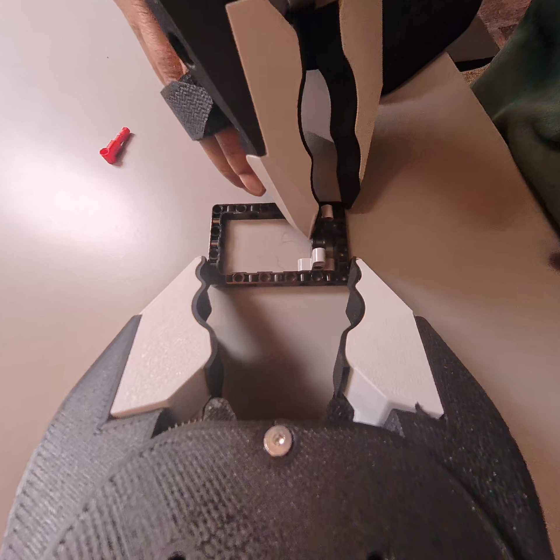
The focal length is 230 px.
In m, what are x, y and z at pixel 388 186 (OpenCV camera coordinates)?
(0.078, -0.067, 0.168)

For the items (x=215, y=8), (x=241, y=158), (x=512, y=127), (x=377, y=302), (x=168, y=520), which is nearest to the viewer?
(x=168, y=520)

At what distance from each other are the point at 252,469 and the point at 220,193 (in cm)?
16.4

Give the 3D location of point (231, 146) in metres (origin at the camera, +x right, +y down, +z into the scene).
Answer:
(-0.024, -0.065, 0.115)

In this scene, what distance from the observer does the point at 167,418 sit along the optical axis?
61 millimetres

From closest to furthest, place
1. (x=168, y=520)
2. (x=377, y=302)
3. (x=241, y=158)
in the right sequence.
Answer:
1. (x=168, y=520)
2. (x=377, y=302)
3. (x=241, y=158)

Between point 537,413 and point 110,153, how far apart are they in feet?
1.037

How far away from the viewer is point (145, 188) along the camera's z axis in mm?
173

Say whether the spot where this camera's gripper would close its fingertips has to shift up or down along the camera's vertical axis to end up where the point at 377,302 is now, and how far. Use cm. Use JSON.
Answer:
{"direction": "down", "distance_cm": 2.4}

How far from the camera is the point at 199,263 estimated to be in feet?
0.398

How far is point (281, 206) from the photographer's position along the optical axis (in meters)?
0.123

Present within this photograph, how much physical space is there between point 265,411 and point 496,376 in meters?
0.132

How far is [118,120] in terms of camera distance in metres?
0.191

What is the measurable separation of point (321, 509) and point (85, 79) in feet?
1.055

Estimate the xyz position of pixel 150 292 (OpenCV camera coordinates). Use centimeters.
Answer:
(-8.4, 0.8, 15.2)

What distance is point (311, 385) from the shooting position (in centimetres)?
13.4

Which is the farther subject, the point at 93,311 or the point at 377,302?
the point at 93,311

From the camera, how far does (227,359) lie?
0.139 m

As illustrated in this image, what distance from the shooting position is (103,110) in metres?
0.194

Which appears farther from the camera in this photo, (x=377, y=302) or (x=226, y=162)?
(x=226, y=162)

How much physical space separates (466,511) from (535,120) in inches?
9.10

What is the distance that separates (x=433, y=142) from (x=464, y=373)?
7.11 inches

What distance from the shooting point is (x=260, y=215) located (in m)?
0.160

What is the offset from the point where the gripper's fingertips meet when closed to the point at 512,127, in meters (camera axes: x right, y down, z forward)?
(0.167, -0.095, 0.016)

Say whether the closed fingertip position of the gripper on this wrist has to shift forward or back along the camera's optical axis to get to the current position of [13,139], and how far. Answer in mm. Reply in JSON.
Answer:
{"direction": "forward", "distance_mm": 35}

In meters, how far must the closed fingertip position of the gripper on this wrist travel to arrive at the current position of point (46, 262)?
0.158

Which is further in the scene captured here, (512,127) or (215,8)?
(512,127)
